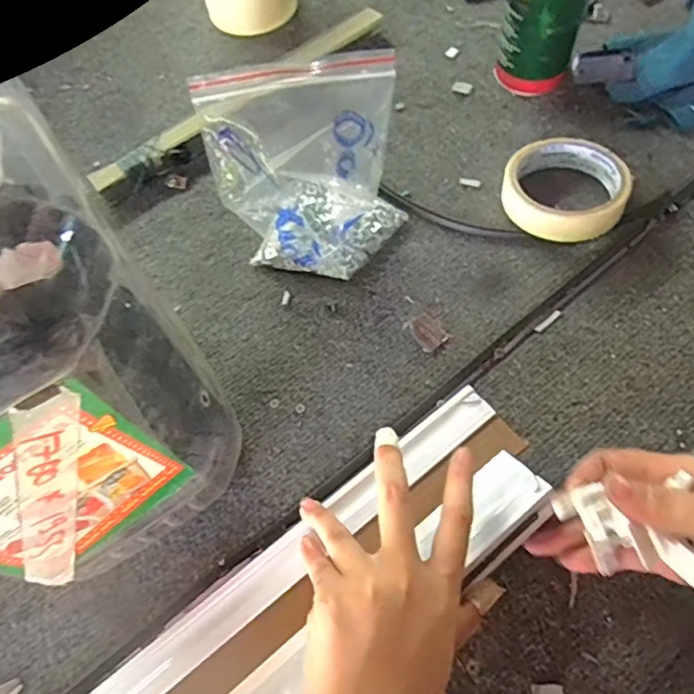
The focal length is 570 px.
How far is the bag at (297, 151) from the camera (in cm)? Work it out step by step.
Endpoints: (344, 52), (344, 280)
True span ≈ 16.4 cm
Apparent span = 280 − 52 = 228 px
Depth = focal length × true span / apparent span = 570 × 16.4 / 228 = 41.0 cm
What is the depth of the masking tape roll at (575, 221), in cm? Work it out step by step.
Endpoints: (501, 189), (632, 189)
True span ≈ 10.4 cm
Apparent span = 632 − 501 = 131 px
Depth = focal length × true span / apparent span = 570 × 10.4 / 131 = 45.3 cm
